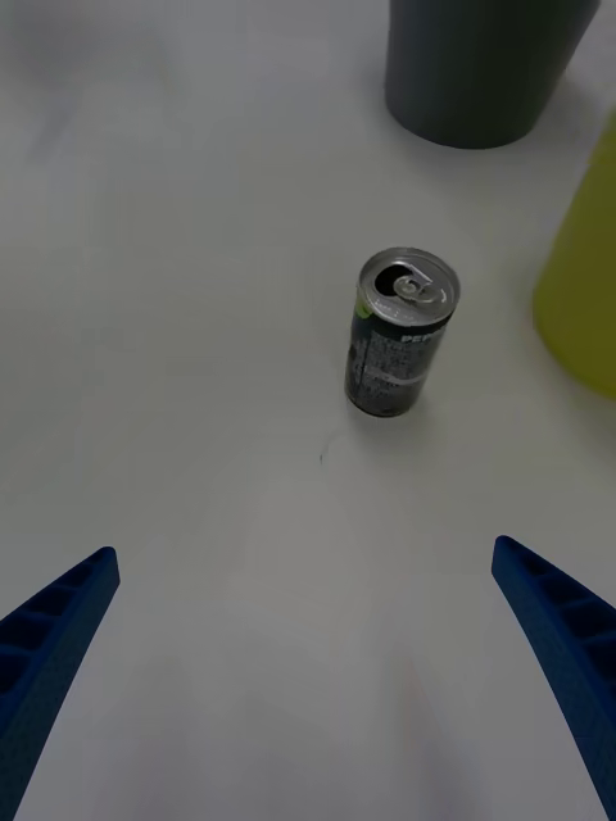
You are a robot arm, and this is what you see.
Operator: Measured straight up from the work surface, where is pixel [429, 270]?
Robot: It's 3.8 in up.
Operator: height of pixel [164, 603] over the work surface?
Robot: It's 0.0 in up.
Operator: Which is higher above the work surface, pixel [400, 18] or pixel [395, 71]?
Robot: Pixel [400, 18] is higher.
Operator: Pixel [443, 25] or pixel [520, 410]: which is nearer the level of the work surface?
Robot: Pixel [520, 410] is lower.
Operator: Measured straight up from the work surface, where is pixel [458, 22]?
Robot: Its height is 3.9 in.
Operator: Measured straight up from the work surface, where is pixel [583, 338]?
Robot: It's 1.4 in up.
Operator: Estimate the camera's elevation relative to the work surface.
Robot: The camera is at 11.4 in.
